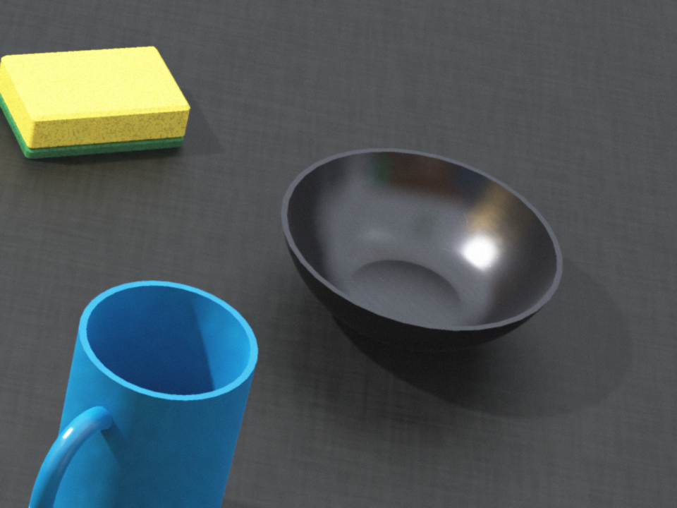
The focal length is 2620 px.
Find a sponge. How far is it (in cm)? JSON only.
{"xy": [92, 102], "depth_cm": 136.4}
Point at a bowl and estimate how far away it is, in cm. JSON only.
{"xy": [419, 248], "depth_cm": 136.0}
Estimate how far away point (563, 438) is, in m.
1.274
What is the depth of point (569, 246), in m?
1.399
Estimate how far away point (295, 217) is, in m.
1.314
